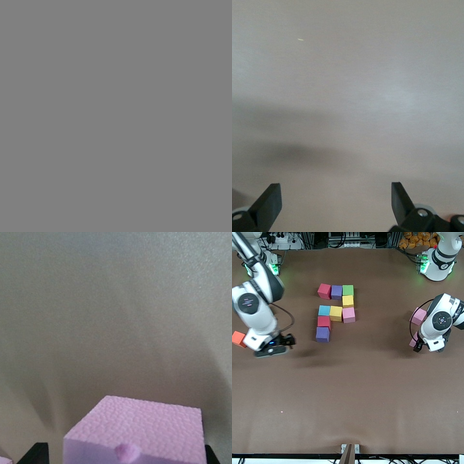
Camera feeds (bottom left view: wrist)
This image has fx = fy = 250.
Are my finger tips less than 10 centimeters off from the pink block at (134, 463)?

Yes.

